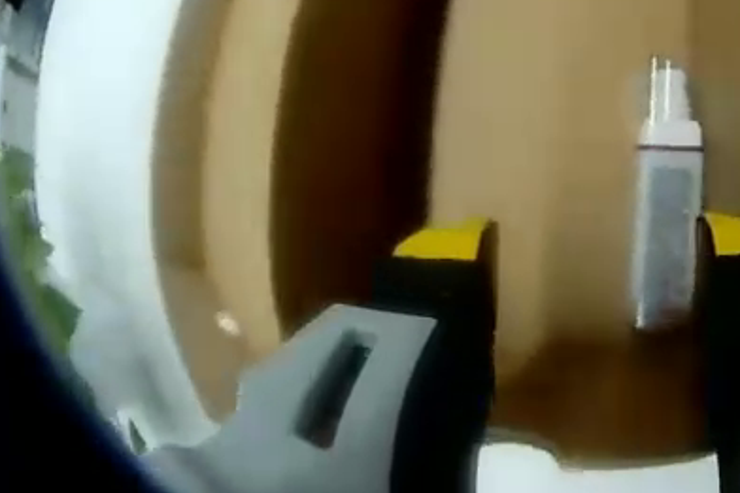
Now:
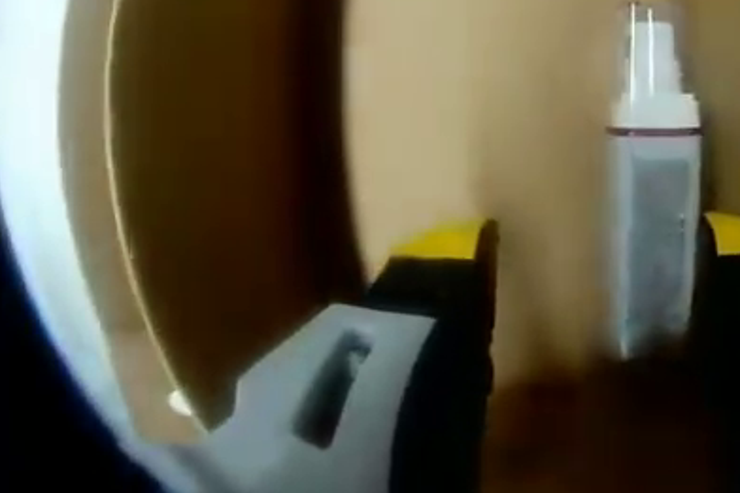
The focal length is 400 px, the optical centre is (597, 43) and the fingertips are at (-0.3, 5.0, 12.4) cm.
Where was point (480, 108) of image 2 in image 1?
[544, 123]
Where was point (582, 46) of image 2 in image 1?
[620, 81]
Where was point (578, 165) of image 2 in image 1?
[613, 170]
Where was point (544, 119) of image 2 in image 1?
[590, 135]
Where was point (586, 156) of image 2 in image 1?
[619, 164]
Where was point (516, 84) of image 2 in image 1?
[571, 106]
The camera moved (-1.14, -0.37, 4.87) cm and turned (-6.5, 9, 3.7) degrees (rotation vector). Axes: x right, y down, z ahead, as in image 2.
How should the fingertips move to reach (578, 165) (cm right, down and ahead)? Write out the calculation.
In image 1: (613, 170)
Lens distortion: small
Corrected for the turn = (613, 170) rotated by (6.5, -9, -3.7) degrees = (557, 123)
Shift in y = 123 - 165 = -42 px
Pixels from centre = 123 - 43 = 80 px
Depth = (focal length * move down - pixels from centre * move ahead) / shift = (400 * (-0.37) - 80 * 4.87) / (-42) = (-148 - 389.6) / (-42) = -537.6 / (-42) = 12.8 cm
Right of the camera = (x - centre x) * depth / focal length = (578 - 597) * 12.8 / 400 = -0.6 cm
Down from the camera = (y - centre y) * depth / focal length = (165 - 43) * 12.8 / 400 = 3.9 cm
From the fingertips = (right, down, depth) - fingertips = (-0.6, 3.9, 12.8) - (-0.3, 5.0, 12.4) = (-0.3, -1.1, 0.4) cm
Would the fingertips close on that exact spot? maybe
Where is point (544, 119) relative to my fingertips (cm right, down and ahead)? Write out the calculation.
In image 1: (590, 135)
Lens distortion: small
Corrected for the turn = (590, 135) rotated by (6.5, -9, -3.7) degrees = (532, 91)
Shift in y = 91 - 119 = -28 px
Pixels from centre = 91 - 43 = 48 px
Depth = (focal length * move down - pixels from centre * move ahead) / shift = (400 * (-0.37) - 48 * 4.87) / (-28) = (-148 - 233.76) / (-28) = -381.76 / (-28) = 13.6 cm
Right of the camera = (x - centre x) * depth / focal length = (544 - 597) * 13.6 / 400 = -1.8 cm
Down from the camera = (y - centre y) * depth / focal length = (119 - 43) * 13.6 / 400 = 2.6 cm
From the fingertips = (right, down, depth) - fingertips = (-1.8, 2.6, 13.6) - (-0.3, 5.0, 12.4) = (-1.5, -2.4, 1.2) cm
Would the fingertips close on that exact spot? no
